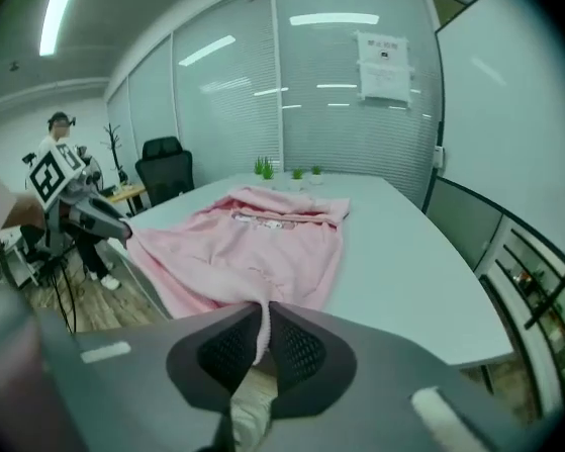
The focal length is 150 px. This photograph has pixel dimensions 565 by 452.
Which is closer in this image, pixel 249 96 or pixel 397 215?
pixel 397 215

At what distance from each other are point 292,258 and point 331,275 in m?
0.064

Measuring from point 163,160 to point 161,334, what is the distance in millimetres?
1541

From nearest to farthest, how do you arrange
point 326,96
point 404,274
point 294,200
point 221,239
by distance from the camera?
point 404,274, point 221,239, point 294,200, point 326,96

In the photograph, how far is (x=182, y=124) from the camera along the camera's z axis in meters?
1.168

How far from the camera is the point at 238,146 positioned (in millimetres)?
1133

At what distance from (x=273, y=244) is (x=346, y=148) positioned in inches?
37.95

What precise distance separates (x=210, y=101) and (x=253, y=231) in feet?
4.498

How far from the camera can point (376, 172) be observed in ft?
3.071

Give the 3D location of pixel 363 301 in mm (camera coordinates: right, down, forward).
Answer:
(105, 96, 173)

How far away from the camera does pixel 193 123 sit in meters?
1.135

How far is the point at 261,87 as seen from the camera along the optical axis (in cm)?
86.5

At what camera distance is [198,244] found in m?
0.256

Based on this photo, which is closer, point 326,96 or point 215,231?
point 215,231

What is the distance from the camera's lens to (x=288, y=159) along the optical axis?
42.64 inches

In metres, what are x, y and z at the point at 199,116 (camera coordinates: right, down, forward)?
(-0.724, -0.995, 1.088)

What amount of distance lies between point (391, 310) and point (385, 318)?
15mm

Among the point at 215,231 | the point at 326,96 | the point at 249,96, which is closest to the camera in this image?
the point at 215,231

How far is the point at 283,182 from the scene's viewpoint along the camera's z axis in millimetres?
763

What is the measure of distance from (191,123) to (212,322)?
5.543 feet

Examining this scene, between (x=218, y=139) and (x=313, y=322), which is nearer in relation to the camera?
(x=313, y=322)

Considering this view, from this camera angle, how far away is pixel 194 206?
503 millimetres

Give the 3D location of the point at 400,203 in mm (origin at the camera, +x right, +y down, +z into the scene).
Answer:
(415, -78, 469)
